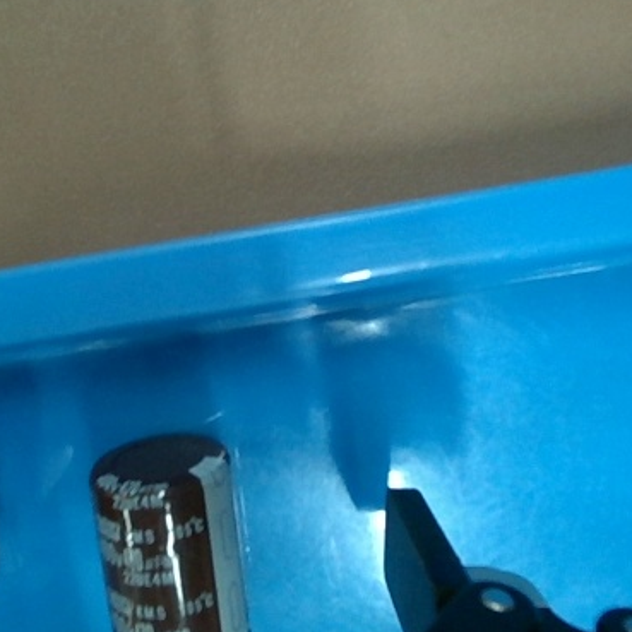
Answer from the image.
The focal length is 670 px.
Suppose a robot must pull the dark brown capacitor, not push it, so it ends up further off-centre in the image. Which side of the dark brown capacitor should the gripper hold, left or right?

left

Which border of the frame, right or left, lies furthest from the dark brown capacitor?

right

